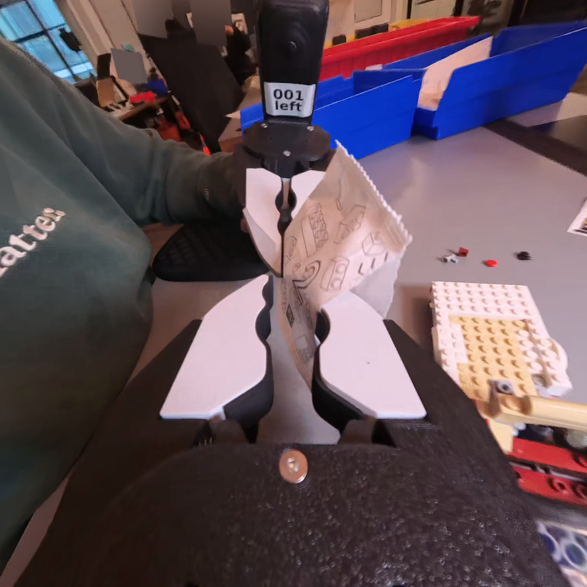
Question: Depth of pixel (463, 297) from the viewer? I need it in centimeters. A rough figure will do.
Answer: 19 cm

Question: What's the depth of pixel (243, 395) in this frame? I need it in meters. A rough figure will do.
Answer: 0.07 m

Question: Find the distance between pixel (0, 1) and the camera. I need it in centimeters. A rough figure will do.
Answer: 379 cm

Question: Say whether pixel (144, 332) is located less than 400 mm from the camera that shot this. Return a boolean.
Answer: true

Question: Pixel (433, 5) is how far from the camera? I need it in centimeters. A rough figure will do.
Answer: 440 cm

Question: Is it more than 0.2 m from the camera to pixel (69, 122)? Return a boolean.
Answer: true

